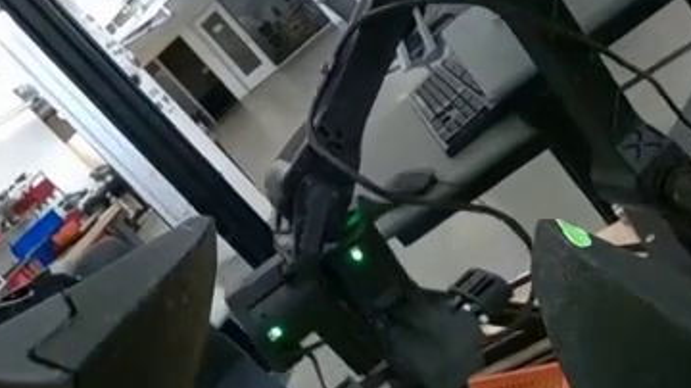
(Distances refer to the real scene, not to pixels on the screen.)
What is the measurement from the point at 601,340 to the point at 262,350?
416mm

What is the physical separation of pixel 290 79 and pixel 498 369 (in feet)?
15.083

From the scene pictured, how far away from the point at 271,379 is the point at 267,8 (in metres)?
3.783

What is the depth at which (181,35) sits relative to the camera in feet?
16.189

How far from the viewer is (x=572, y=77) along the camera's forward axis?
0.539 meters

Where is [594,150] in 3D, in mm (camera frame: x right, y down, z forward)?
(228, -41, 581)

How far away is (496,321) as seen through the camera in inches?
25.75

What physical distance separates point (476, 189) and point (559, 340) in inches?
37.63

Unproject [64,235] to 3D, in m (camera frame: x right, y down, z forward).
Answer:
(-1.759, 0.256, 3.845)

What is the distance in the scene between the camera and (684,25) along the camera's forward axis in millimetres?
2862

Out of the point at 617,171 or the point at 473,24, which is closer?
the point at 617,171

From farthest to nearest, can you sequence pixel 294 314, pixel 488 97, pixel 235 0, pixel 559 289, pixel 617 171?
1. pixel 235 0
2. pixel 488 97
3. pixel 617 171
4. pixel 294 314
5. pixel 559 289

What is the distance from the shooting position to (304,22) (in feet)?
16.434

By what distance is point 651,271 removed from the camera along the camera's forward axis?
0.086 metres

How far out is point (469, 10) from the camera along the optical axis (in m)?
1.423

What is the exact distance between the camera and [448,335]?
0.491 metres

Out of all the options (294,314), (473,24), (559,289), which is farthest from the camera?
(473,24)

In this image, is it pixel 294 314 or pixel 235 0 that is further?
pixel 235 0

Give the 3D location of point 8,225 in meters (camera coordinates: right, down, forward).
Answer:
(-2.600, 0.244, 4.713)

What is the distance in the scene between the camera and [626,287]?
82mm

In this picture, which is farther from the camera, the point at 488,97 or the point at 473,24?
the point at 473,24

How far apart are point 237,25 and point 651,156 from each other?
474.5 cm

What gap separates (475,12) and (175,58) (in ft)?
13.153
